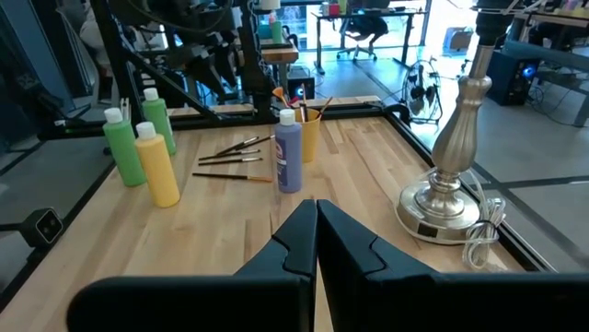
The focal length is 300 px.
Input: Estimate how far the point at column 155, row 261 lies from the point at column 378, row 37 in the physical scene. I need it in meters. No need to be exact.
Output: About 4.0 meters.
Input: Estimate how far the point at column 481, row 118 lies from the point at column 543, row 92 in the physical scene. I need it in meters. No need to be exact.
Output: About 0.9 meters.
Input: Estimate how far the point at column 362, row 243 lies from the point at column 151, row 23 in the physical scene. I need it in meters. No need to be exact.
Output: About 0.5 meters.
Input: Looking at this photo, what's the depth of the point at column 151, row 23, in meters? No need to be exact.
Output: About 0.4 meters.
Input: distance camera the point at column 543, row 92
I need it in meters. No need to be exact.
Output: About 3.1 meters.
Input: Tell me which of the point at column 378, row 37 and the point at column 362, row 243 is more distant from the lens.
Output: The point at column 378, row 37.
Input: How much farther from the camera is the point at column 539, row 19 than the point at column 155, row 261, in meters? No need to be exact.
Output: About 2.3 meters.
Input: What is the distance between the camera and the point at column 481, row 118, in meters? No need to be exact.
Output: About 2.9 meters.
